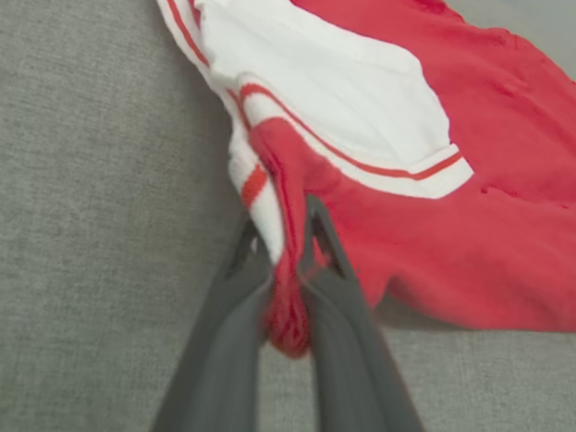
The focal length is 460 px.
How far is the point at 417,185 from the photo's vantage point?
20.7 centimetres

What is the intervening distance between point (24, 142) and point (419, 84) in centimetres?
19.4

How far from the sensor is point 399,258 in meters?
0.19

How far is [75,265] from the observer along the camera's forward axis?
0.474 ft

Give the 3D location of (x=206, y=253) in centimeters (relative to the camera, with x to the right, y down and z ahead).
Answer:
(-2.9, 1.3, 16.4)

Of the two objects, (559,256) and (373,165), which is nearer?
(373,165)

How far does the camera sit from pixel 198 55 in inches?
6.99

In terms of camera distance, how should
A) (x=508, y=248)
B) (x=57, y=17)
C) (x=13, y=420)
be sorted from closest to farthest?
(x=13, y=420), (x=57, y=17), (x=508, y=248)

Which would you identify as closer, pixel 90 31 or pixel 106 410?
pixel 106 410

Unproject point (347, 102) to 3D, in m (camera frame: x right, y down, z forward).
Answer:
(0.027, -0.052, 0.204)

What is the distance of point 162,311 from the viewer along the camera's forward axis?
0.15 metres

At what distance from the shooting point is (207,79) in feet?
0.56

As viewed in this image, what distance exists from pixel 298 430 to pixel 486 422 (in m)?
0.09

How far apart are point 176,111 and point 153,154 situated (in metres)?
0.02

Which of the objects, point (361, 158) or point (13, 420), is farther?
point (361, 158)

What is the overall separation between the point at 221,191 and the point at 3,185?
7.1 centimetres

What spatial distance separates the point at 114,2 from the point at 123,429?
160 mm

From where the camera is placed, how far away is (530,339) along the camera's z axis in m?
0.23

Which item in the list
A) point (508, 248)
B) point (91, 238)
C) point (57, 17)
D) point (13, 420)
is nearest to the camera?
point (13, 420)

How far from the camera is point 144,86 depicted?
174 mm

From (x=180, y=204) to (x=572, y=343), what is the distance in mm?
216

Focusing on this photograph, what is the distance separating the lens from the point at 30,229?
14.1 centimetres

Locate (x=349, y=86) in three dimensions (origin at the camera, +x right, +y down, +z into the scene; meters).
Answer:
(0.029, -0.062, 0.212)
